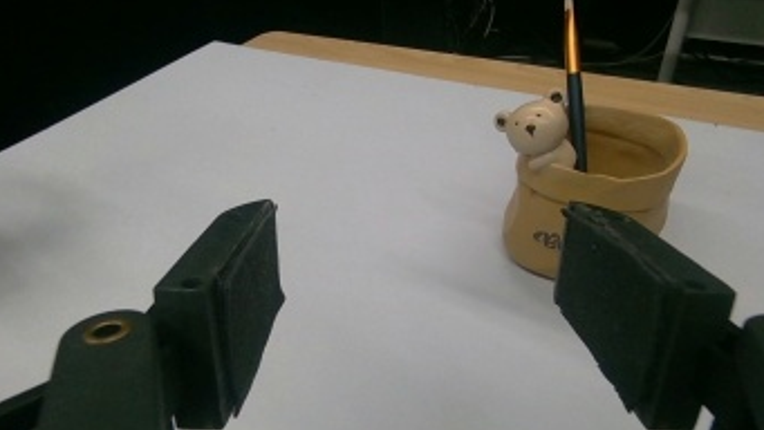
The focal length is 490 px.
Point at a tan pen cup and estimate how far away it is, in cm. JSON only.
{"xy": [637, 142], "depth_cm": 26.1}
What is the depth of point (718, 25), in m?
1.395
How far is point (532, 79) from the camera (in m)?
0.503
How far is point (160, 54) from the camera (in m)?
0.995
